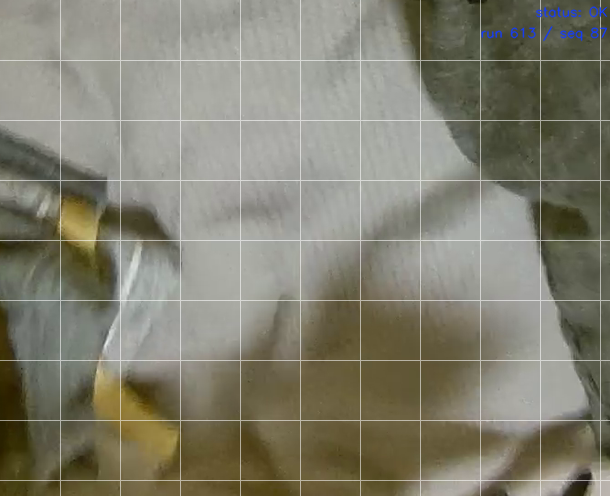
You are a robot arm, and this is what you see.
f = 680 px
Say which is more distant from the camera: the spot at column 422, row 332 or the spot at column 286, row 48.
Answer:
the spot at column 422, row 332
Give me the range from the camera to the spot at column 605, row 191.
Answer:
20.2 cm
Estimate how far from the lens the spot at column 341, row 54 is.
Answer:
18.2 cm
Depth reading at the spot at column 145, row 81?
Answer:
18.3 cm
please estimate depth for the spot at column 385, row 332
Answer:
24.0 cm
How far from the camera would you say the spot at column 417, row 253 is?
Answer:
22.2 cm
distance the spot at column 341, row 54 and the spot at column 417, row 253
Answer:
7.3 cm
